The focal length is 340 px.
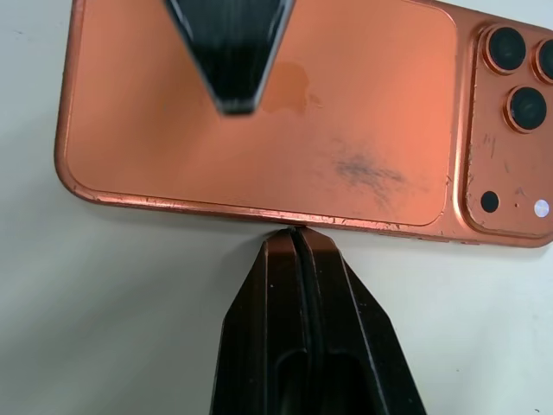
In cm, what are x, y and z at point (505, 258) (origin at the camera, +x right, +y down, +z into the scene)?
(7.6, 1.7, 11.0)

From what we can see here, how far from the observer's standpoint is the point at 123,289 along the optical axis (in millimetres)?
89

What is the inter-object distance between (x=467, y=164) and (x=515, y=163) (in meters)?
0.02

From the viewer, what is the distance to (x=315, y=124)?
90 mm

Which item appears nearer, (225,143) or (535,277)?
(225,143)

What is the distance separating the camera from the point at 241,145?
86 mm

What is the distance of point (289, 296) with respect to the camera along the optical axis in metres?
0.06

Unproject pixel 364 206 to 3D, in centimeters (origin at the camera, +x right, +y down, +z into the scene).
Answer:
(2.6, 0.0, 9.6)

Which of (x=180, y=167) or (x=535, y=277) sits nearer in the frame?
(x=180, y=167)

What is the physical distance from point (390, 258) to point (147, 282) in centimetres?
6.8

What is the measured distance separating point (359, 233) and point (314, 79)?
0.04m

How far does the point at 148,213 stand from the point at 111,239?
1.2 cm

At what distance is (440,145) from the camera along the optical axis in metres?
0.10

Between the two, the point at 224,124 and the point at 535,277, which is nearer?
the point at 224,124

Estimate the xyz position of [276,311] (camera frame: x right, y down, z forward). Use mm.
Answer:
(1, 19, 61)

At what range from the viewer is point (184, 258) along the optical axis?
0.298ft

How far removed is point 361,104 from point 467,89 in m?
0.04

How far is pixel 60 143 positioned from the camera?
0.08 m

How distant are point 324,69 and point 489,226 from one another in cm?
6.9

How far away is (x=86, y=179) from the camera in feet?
0.28

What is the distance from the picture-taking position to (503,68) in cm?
10.1
